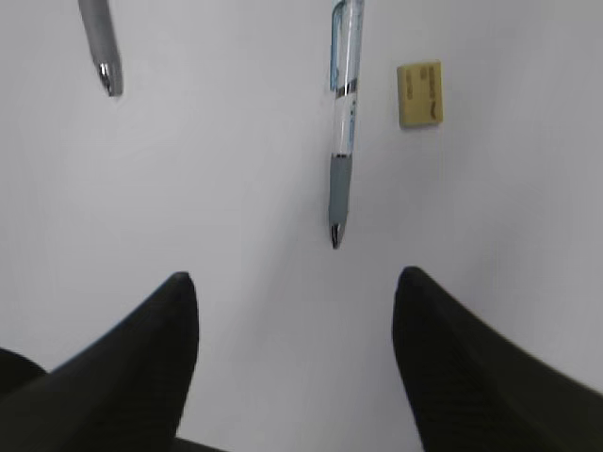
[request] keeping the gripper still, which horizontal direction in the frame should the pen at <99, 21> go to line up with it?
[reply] right
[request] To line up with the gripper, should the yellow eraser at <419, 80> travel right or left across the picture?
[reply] left
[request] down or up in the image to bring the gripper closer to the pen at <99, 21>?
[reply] up
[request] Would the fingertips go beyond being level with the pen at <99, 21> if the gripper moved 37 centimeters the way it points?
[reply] yep
